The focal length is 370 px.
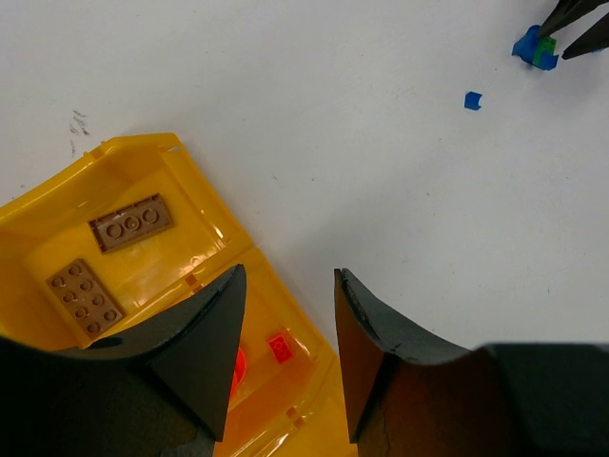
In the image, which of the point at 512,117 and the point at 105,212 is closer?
the point at 105,212

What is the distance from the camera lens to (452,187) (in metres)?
0.40

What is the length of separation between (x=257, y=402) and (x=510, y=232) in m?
0.32

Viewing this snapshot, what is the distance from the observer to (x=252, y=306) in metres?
0.34

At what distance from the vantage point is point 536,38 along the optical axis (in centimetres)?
42.2

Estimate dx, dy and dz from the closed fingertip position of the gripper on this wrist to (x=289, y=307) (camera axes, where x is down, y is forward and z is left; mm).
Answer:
(47, 166, 5)

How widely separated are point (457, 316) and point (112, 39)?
0.44 meters

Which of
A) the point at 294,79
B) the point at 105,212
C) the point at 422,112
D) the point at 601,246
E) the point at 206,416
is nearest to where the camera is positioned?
the point at 206,416

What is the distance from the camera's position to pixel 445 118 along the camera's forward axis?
1.349ft

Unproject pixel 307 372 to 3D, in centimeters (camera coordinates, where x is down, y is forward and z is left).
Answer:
(11.5, 30.0, -0.4)

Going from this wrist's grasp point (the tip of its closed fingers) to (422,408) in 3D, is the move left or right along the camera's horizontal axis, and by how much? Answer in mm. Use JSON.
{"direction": "right", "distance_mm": 23}

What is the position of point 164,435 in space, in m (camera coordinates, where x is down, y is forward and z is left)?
(0.041, 0.073, 0.028)

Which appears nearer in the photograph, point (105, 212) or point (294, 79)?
point (105, 212)

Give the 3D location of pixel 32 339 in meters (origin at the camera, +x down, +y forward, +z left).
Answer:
(0.076, 0.257, 0.189)

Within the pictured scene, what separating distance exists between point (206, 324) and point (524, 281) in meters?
0.41

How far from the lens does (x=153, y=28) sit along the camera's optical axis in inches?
14.10

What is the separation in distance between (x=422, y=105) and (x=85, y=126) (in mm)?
340

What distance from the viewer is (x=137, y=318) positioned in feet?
0.83

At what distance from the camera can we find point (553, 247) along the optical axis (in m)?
0.42

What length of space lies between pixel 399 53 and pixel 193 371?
1.361 feet

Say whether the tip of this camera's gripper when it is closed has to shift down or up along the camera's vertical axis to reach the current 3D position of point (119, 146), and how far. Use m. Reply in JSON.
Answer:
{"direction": "up", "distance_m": 0.079}

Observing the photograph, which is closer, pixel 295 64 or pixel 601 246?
pixel 295 64

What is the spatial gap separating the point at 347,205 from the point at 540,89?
287 mm

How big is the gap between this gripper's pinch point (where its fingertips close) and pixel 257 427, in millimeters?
178

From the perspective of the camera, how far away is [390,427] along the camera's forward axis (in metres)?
0.06

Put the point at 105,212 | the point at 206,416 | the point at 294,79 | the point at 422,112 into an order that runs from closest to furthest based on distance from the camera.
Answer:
the point at 206,416
the point at 105,212
the point at 294,79
the point at 422,112

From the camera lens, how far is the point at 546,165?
1.416 feet
